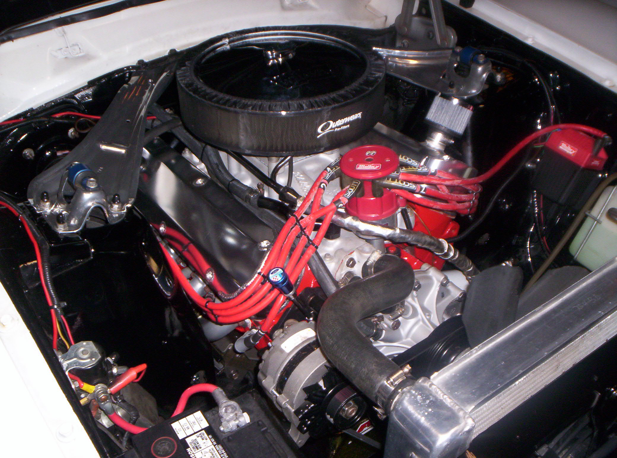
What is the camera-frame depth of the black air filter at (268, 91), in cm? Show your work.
Edge pixels: (178, 91), (384, 91)
Physical size across the view ≈ 36.6 cm
Size in pixels = 384 − 178 = 206 px
Focal length ≈ 660 px
Distance = focal length × physical size / size in pixels = 660 × 36.6 / 206 = 117.3 cm
